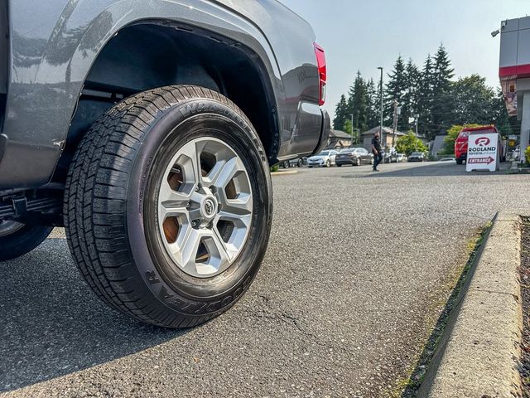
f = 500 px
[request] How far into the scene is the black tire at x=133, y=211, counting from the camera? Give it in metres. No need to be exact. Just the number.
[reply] 1.4
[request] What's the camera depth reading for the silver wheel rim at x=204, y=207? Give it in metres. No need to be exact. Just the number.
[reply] 1.7
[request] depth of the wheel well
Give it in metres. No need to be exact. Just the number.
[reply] 1.9
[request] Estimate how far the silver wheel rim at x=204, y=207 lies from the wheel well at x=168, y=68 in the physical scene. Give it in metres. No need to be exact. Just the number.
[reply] 0.6
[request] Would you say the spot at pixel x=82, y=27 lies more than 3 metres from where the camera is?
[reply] no
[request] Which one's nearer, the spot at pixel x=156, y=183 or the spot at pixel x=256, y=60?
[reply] spot at pixel x=156, y=183
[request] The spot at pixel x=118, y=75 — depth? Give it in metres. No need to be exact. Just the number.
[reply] 1.7
